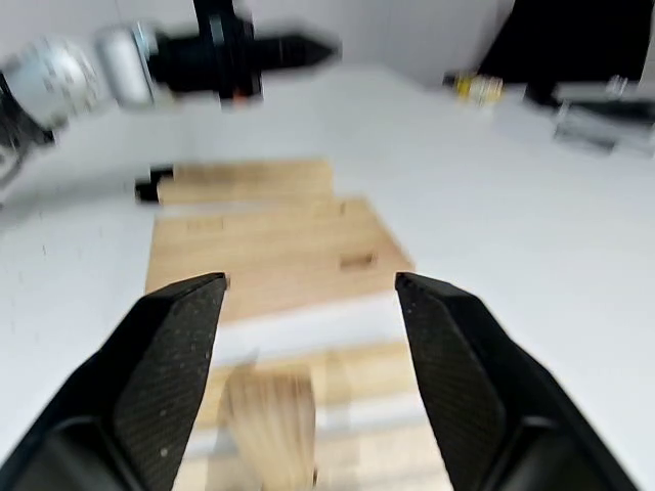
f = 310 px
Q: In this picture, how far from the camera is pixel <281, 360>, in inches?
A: Pixel <281, 360> sits about 8.7 inches away.
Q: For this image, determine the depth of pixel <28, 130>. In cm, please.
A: 26.7 centimetres, roughly.
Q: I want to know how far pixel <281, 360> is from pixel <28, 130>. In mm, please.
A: About 297 millimetres.
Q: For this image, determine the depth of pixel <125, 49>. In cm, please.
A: Roughly 24.5 centimetres.
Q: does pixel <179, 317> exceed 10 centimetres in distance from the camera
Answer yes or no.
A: No
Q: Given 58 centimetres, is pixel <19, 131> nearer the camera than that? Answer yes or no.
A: Yes
